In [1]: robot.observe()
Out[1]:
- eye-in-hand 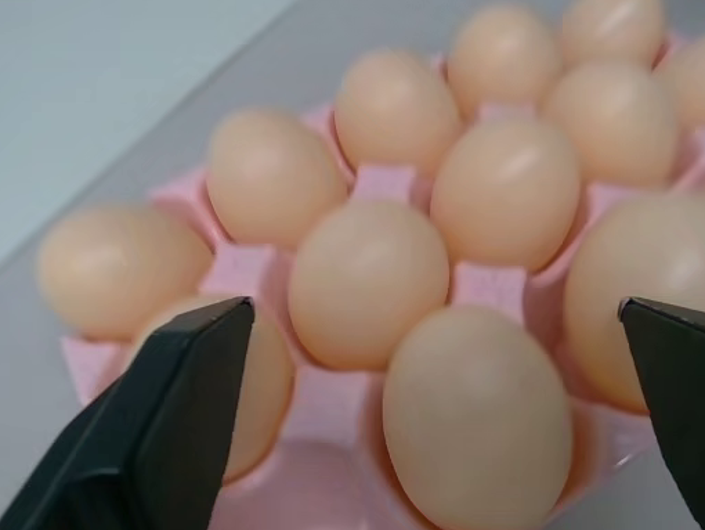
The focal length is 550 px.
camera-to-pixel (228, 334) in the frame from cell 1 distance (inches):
3.6
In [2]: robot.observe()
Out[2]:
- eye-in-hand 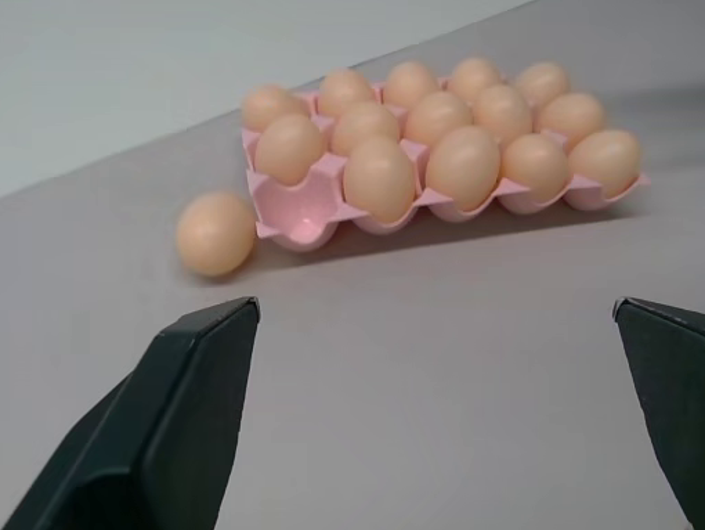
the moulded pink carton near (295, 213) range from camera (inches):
11.8
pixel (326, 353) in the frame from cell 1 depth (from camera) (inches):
4.7
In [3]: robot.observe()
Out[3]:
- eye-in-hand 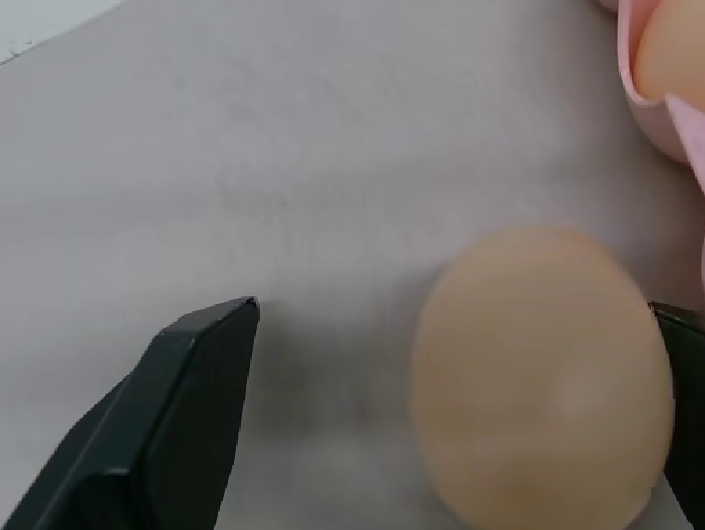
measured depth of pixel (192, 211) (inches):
4.6
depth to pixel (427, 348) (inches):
3.3
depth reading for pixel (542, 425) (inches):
2.9
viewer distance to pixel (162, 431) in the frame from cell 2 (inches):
2.5
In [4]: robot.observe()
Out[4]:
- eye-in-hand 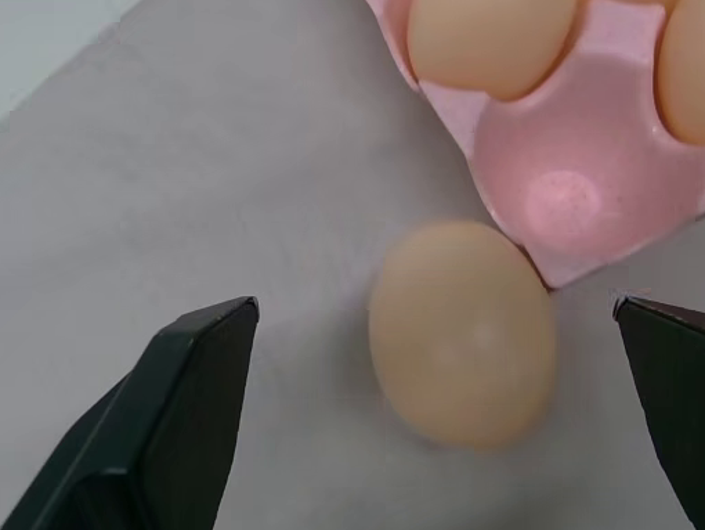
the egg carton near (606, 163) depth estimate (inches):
4.9
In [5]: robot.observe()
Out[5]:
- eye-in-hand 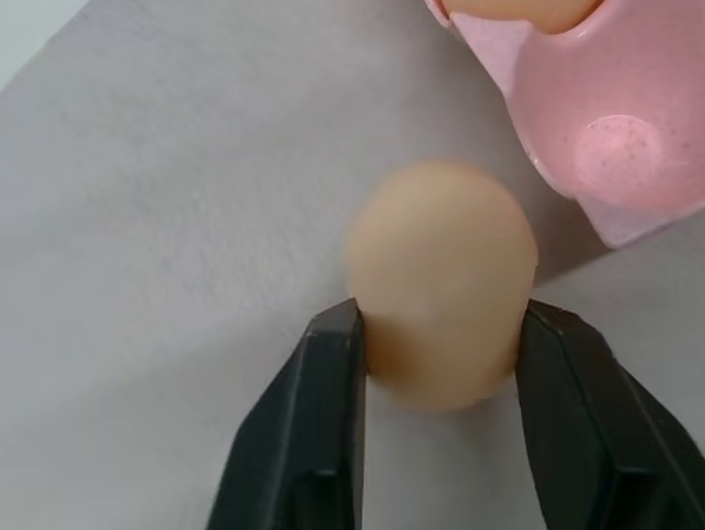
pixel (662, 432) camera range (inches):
2.6
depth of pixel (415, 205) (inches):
3.9
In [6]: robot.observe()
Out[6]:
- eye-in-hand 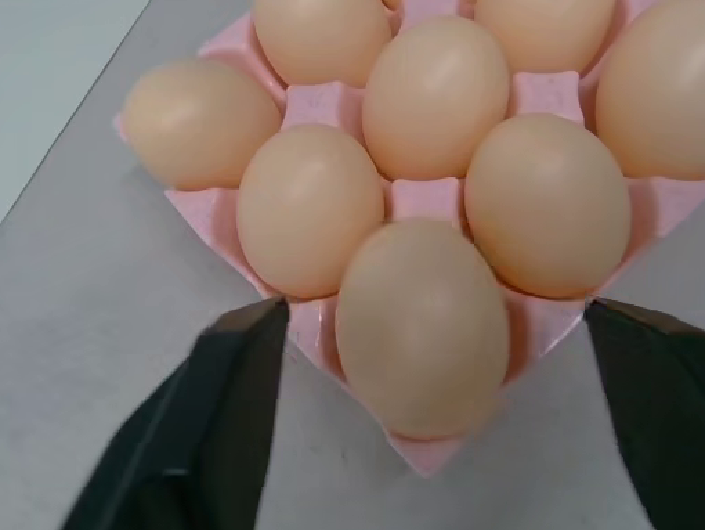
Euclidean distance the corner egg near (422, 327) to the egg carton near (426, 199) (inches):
1.7
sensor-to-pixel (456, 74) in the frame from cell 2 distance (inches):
14.5
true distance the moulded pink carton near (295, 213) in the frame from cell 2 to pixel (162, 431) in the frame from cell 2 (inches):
9.5
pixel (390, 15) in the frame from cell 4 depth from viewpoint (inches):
5.3
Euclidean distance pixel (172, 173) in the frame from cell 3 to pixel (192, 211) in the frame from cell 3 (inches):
0.4
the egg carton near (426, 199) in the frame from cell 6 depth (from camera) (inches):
5.2
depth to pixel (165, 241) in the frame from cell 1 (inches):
5.6
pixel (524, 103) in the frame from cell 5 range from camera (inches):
3.9
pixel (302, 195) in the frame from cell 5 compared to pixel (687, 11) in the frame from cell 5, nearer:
pixel (687, 11) in the frame from cell 5
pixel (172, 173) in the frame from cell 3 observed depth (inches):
4.7
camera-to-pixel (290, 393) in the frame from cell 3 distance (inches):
4.0
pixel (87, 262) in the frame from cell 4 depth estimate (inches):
5.8
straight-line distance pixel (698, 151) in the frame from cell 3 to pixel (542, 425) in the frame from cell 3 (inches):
2.0
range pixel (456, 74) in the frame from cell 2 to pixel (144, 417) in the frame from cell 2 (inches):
13.8
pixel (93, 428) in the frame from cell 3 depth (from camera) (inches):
2.5
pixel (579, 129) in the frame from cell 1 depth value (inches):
5.7
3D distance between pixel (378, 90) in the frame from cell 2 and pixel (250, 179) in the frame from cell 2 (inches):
4.9
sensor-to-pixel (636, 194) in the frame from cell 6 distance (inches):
5.2
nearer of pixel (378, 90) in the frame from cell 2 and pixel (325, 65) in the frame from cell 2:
pixel (378, 90) in the frame from cell 2
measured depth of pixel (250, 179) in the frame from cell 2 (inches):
11.9
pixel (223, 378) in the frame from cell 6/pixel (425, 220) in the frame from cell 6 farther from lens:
pixel (425, 220) in the frame from cell 6
